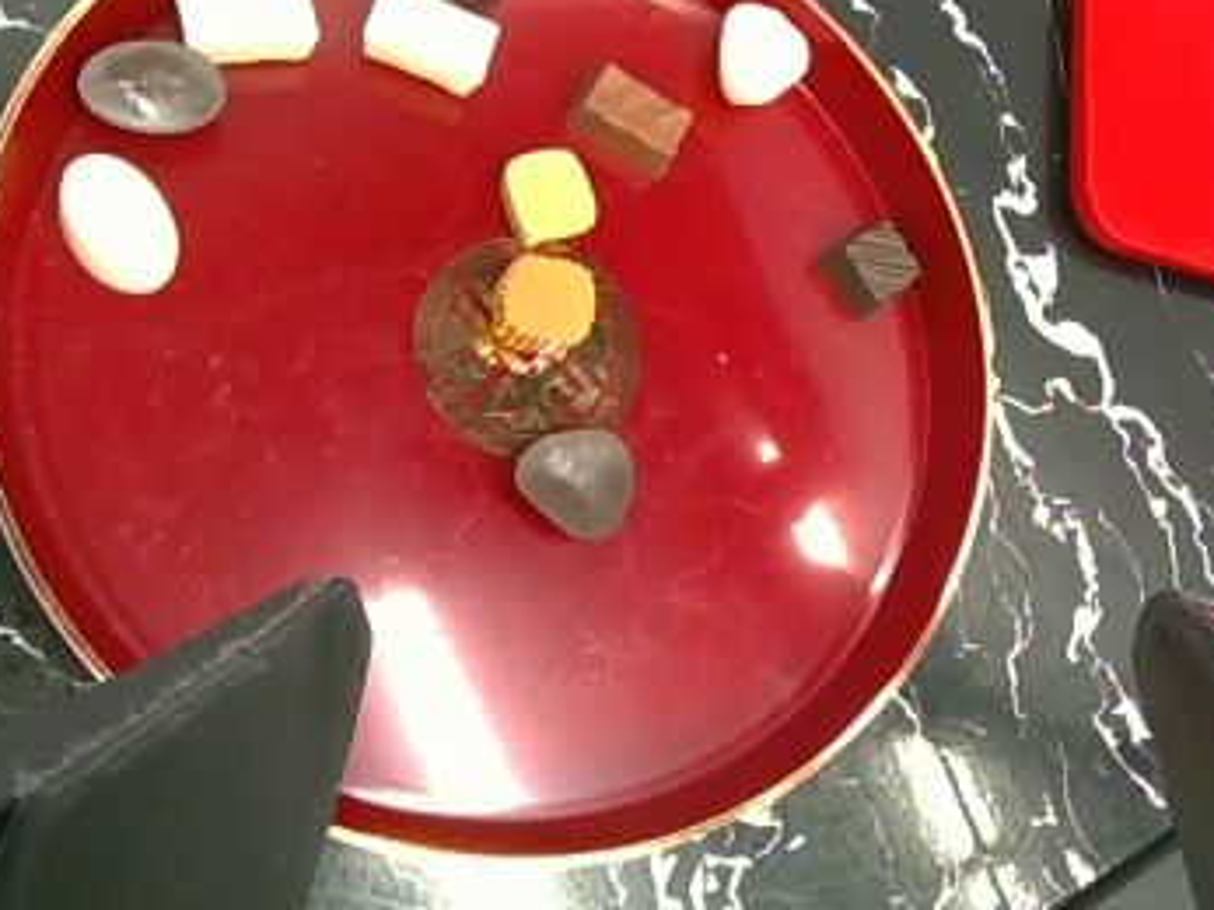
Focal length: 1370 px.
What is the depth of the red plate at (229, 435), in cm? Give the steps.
Actual size ≈ 30.0 cm
Edge pixels: (37, 65), (929, 631)
Size in the image = √((929 − 37)² + (631 − 65)²) = 1056 px
Distance = focal length × actual size ÷ size in the image = 1370 × 30.0 ÷ 1056 = 38.9 cm
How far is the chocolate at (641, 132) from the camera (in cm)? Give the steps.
Actual size ≈ 3.3 cm
Edge pixels: (584, 96), (676, 154)
Size in the image = √((676 − 584)² + (154 − 96)²) = 109 px
Distance = focal length × actual size ÷ size in the image = 1370 × 3.3 ÷ 109 = 41.5 cm
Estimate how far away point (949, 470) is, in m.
0.46
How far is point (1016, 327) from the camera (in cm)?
50.0
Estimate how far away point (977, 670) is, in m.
0.47
